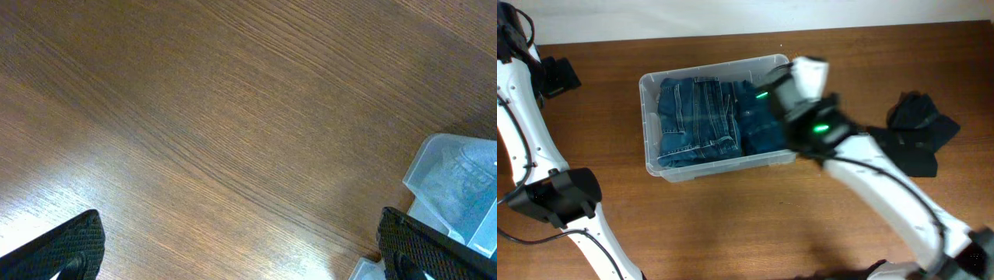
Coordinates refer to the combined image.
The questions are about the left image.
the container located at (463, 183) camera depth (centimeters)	24
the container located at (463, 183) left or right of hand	right
